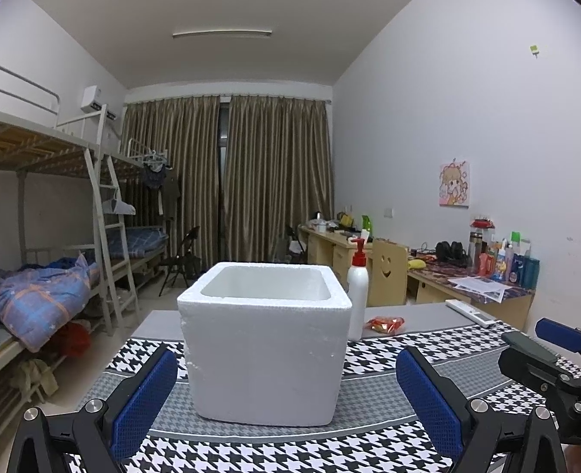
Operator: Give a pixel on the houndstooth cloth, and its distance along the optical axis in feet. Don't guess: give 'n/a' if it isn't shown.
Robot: [284, 467], 0.6 feet
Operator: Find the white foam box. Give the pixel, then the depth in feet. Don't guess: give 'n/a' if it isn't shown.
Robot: [265, 346], 0.8 feet
